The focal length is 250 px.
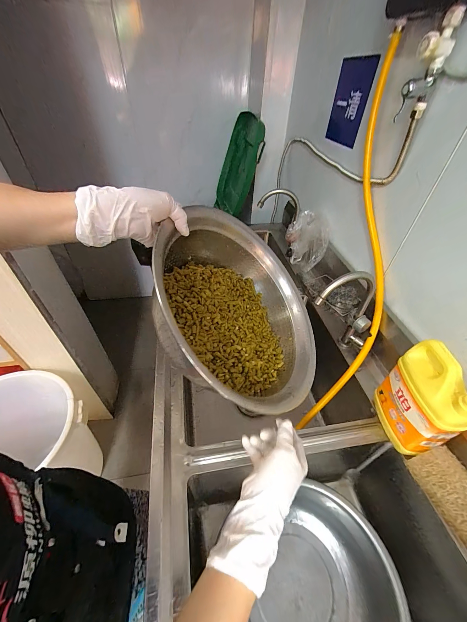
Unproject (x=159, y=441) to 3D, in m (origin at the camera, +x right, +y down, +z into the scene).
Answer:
(-0.154, 0.274, 0.507)

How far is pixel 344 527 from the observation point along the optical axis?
22.27 inches

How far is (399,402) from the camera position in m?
0.484

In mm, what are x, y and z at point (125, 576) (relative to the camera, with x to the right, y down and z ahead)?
(-203, 501, 441)

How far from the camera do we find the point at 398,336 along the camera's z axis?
669 millimetres

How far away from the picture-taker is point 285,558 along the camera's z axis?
57.7 centimetres

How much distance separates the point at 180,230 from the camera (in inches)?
14.28

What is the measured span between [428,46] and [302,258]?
573 millimetres

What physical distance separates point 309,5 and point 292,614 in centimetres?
209.4

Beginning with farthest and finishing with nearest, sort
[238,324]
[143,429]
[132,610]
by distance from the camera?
1. [143,429]
2. [132,610]
3. [238,324]

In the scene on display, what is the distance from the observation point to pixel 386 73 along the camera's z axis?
0.686 meters

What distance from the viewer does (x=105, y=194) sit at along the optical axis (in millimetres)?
301

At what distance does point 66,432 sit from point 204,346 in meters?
0.694

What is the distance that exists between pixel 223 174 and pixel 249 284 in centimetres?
127.1

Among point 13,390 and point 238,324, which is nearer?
point 238,324

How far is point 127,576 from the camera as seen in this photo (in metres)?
0.449

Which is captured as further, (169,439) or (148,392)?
(148,392)

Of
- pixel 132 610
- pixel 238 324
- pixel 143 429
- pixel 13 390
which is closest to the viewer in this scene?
pixel 238 324

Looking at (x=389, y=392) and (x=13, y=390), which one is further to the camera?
(x=13, y=390)

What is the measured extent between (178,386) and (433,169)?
2.433 feet

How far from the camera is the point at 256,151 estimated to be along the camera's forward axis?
1.227 metres

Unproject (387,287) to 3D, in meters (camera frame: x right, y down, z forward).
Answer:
(0.409, -0.057, 0.677)

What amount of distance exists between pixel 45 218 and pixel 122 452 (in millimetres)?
1243
